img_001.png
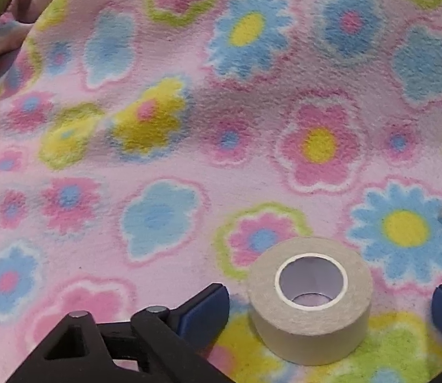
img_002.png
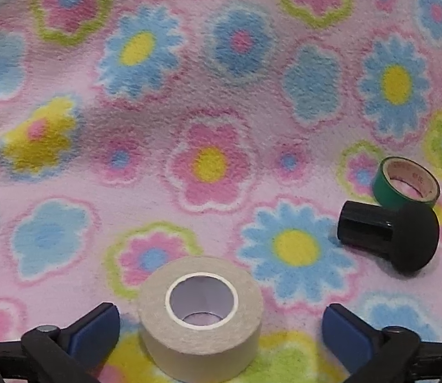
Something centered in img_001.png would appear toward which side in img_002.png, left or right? left
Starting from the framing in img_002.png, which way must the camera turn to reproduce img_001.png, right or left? left
